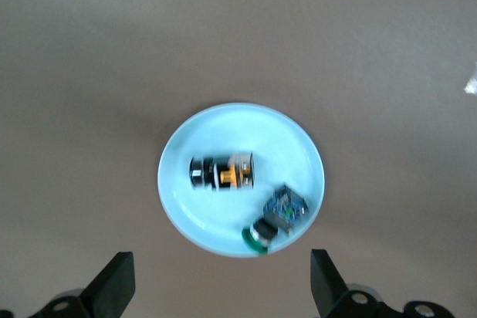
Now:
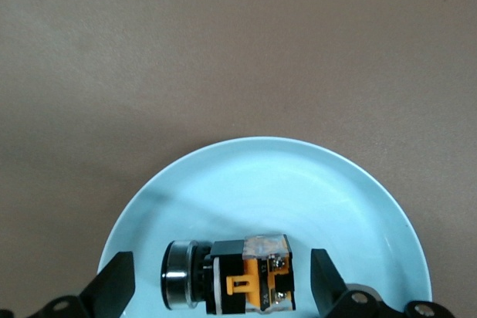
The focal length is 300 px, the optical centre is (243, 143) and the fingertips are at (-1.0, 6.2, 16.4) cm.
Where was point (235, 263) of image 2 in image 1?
[224, 167]
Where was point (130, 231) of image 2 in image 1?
[172, 151]
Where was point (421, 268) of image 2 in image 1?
[321, 170]
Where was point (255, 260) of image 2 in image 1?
[234, 166]
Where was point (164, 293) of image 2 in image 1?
[191, 180]
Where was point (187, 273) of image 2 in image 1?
[201, 171]
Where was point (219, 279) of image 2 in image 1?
[217, 174]
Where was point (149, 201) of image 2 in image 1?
[181, 135]
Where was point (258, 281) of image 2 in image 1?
[235, 175]
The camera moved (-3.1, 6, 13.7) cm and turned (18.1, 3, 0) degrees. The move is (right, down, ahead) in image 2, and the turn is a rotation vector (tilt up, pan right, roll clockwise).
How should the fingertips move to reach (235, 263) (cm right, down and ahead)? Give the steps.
Same point in image 1: (224, 167)
Lens distortion: small
Without the rotation = (224, 167) rotated by (-18.1, -3, 0) degrees = (206, 269)
Parallax in x = 206 - 235 = -29 px
Pixels from centre = 206 - 243 = -37 px
Depth = (focal length * move right - pixels from centre * move ahead) / parallax = (300 * (-3.1) - (-37) * 13.7) / (-29) = (-930 - (-506.9)) / (-29) = -423.1 / (-29) = 14.6 cm
Right of the camera = (x - centre x) * depth / focal length = (235 - 243) * 14.6 / 300 = -0.4 cm
Down from the camera = (y - centre y) * depth / focal length = (263 - 143) * 14.6 / 300 = 5.8 cm
From the fingertips = (right, down, depth) - fingertips = (-0.4, 5.8, 14.6) - (-1.0, 6.2, 16.4) = (0.6, -0.4, -1.8) cm
Would the fingertips close on that exact spot? yes
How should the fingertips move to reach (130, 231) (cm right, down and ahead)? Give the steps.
Same point in image 1: (172, 151)
Lens distortion: small
Without the rotation = (172, 151) rotated by (-18.1, -3, 0) degrees = (150, 251)
Parallax in x = 150 - 130 = 20 px
Pixels from centre = 150 - 243 = -93 px
Depth = (focal length * move right - pixels from centre * move ahead) / parallax = (300 * (-3.1) - (-93) * 13.7) / 20 = (-930 - (-1274.1)) / 20 = 344.1 / 20 = 17.2 cm
Right of the camera = (x - centre x) * depth / focal length = (130 - 243) * 17.2 / 300 = -6.5 cm
Down from the camera = (y - centre y) * depth / focal length = (231 - 143) * 17.2 / 300 = 5.0 cm
From the fingertips = (right, down, depth) - fingertips = (-6.5, 5.0, 17.2) - (-1.0, 6.2, 16.4) = (-5.5, -1.2, 0.8) cm
Would the fingertips close on that exact spot? no
